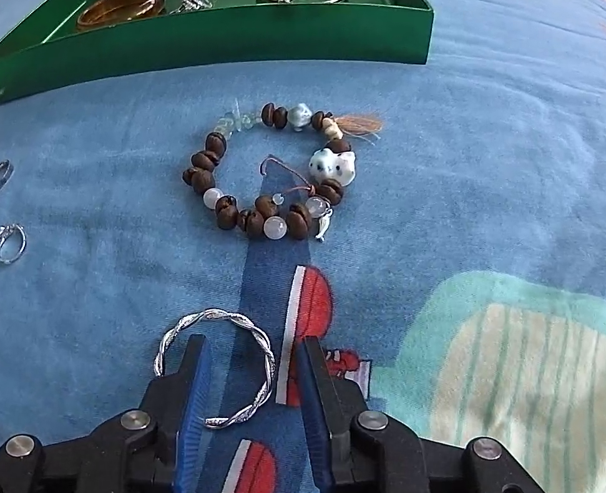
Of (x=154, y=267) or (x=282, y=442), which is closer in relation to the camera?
(x=282, y=442)

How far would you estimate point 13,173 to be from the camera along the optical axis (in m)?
0.16

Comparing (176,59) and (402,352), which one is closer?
(402,352)

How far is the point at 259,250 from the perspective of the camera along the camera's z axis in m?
0.13

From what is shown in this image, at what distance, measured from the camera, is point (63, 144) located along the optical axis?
166mm

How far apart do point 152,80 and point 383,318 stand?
17.1cm

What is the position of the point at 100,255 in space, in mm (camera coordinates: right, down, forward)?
(-77, 4, 132)

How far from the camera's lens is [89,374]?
109 mm

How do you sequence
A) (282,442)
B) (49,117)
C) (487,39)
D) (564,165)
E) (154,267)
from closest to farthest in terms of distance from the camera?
(282,442) → (154,267) → (564,165) → (49,117) → (487,39)

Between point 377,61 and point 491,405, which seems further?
point 377,61

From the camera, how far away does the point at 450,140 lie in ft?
0.52

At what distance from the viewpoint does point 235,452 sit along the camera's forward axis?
0.10m

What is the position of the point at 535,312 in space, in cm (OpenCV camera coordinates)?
(8.3, 2.2, 11.7)

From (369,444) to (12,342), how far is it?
13.3 centimetres

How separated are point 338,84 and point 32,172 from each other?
0.532ft

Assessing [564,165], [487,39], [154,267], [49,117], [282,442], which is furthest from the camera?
[487,39]

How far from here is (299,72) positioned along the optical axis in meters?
0.18

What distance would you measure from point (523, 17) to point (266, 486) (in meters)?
0.37

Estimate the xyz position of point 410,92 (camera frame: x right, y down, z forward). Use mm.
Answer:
(55, -75, 175)

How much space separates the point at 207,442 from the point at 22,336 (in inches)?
3.33

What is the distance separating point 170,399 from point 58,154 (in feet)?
0.49

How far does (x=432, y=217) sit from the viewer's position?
0.14 m

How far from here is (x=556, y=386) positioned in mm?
104
